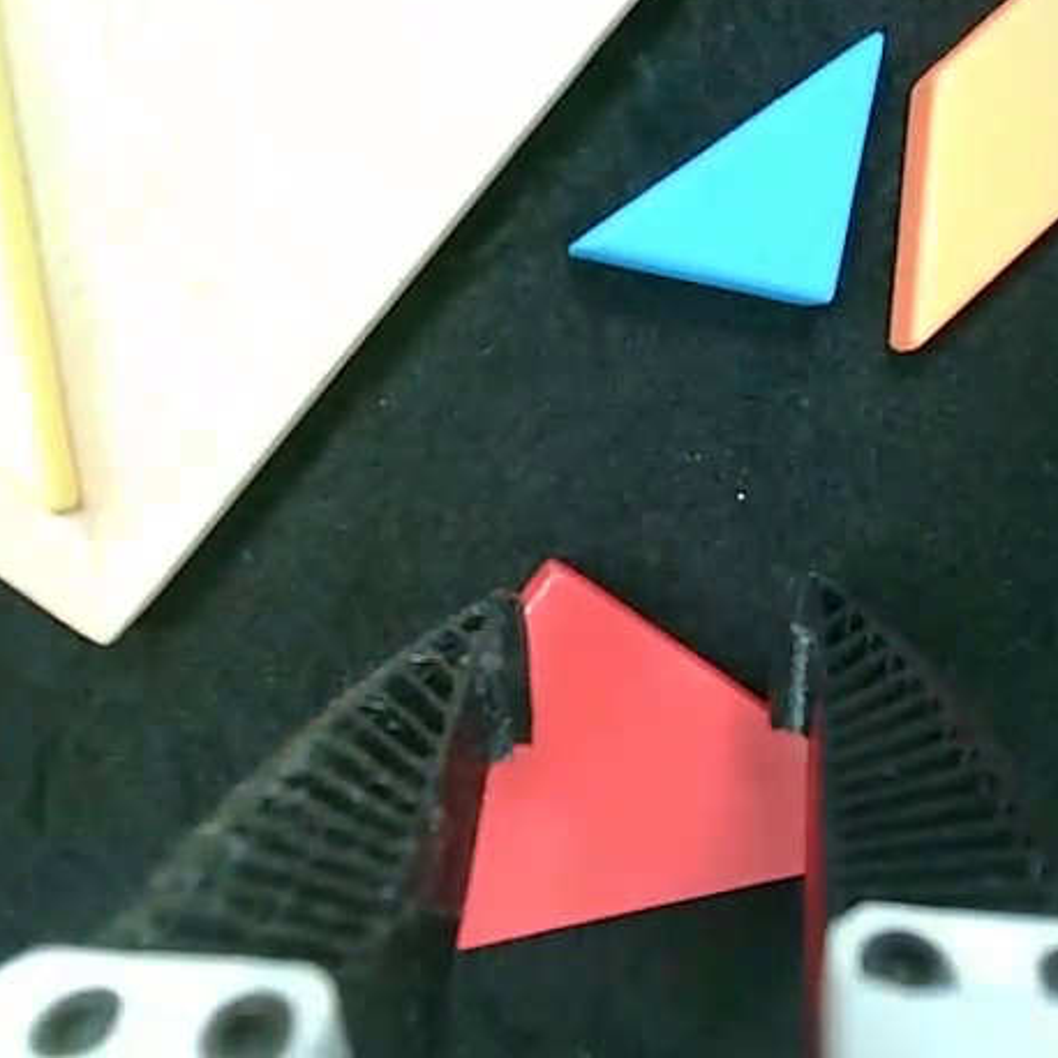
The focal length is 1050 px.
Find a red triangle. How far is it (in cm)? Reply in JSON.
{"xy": [624, 793], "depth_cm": 14.2}
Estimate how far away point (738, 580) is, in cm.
14.6
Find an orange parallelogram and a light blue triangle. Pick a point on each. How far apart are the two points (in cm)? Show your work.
Orange parallelogram: at (1040, 123), depth ≈ 13.6 cm
Light blue triangle: at (751, 192), depth ≈ 13.2 cm
Gap across the image ≈ 3.9 cm
Depth gap = 13.6 - 13.2 = 0.4 cm
Total distance = √(gap across the image² + depth gap²) = √(3.9² + 0.4²) = 3.9 cm
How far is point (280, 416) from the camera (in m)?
0.133
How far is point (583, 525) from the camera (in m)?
0.142
